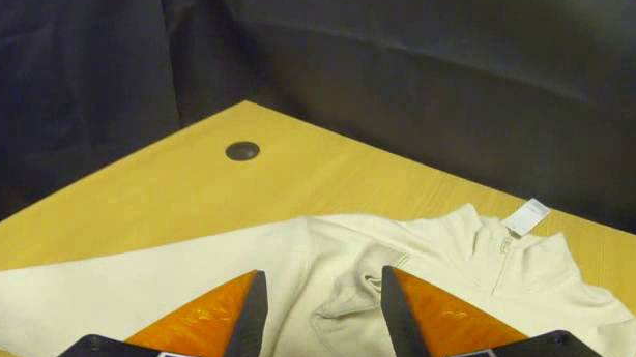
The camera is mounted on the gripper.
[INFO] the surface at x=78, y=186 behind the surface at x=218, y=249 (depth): 71 millimeters
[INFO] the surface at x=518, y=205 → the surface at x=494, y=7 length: 306 millimeters
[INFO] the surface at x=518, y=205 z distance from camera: 410 millimeters
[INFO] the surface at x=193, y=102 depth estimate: 766 millimeters
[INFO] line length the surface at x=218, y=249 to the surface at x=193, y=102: 565 millimeters
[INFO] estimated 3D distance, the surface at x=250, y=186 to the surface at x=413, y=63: 298 millimeters
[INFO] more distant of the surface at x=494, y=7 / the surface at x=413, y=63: the surface at x=413, y=63
